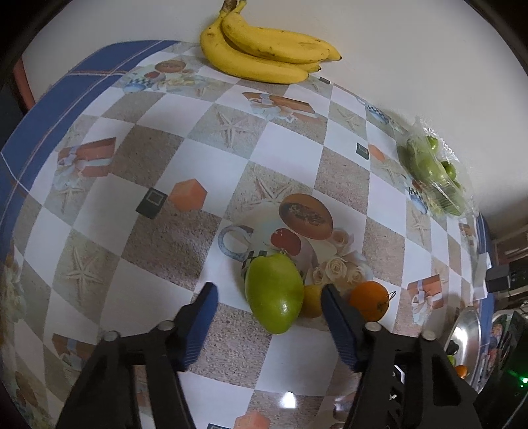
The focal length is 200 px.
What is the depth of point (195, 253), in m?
0.144
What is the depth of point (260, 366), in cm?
13.1
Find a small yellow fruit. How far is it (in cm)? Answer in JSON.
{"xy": [312, 300], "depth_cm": 13.6}
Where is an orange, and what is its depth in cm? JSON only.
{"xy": [369, 300], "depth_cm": 13.8}
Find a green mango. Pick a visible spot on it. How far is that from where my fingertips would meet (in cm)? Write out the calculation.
Where the fingertips would meet: at (266, 285), depth ≈ 13.1 cm
Green mango: at (275, 294), depth ≈ 11.7 cm
Forward = object depth − fingertip depth = 11.7 − 13.1 = -1.4 cm
Right of the fingertips ≈ 0.5 cm
Down from the fingertips ≈ 0.2 cm
Straight-line distance = √(forward² + right² + down²) = √((-1.4)² + 0.5² + 0.2²) = 1.5 cm
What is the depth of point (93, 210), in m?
0.128
